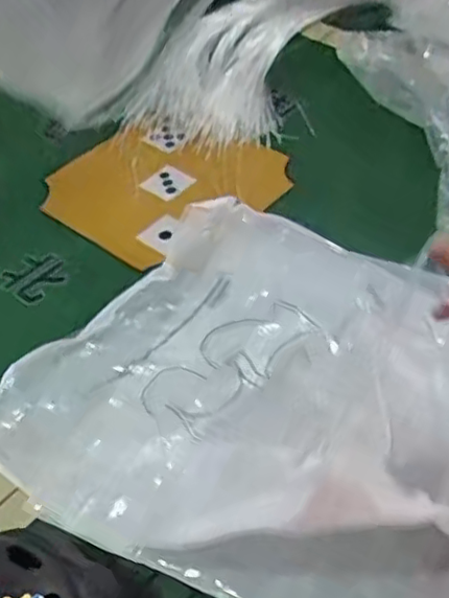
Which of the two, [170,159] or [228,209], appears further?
[170,159]

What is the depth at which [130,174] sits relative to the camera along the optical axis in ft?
2.366

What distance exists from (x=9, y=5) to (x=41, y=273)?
0.251m

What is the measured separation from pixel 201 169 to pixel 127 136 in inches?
4.52

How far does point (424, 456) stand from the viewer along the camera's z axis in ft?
1.353

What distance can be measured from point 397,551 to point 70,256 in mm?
414

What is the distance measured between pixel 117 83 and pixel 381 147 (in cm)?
30.1

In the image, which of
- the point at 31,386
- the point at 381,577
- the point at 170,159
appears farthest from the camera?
the point at 170,159

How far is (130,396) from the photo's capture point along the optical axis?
19.45 inches

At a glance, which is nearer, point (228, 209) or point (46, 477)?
point (46, 477)

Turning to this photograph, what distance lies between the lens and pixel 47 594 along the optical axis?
0.333 metres

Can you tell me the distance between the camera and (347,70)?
80.8 centimetres

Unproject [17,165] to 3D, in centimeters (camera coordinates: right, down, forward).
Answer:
(-21.3, -13.0, 72.8)

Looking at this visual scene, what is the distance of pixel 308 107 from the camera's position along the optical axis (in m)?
0.816

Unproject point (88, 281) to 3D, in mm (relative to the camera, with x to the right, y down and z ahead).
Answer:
(-124, -11, 615)

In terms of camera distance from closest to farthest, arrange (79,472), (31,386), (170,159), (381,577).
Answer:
(381,577), (79,472), (31,386), (170,159)

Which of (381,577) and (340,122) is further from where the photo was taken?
(340,122)

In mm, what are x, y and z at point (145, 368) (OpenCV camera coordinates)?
(-62, 58, 516)

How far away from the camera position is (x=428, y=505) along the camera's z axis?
37.1cm

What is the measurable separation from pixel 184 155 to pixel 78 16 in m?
0.162

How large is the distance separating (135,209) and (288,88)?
0.934 feet

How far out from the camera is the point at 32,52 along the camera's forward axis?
27.92 inches

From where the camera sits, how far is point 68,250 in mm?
650
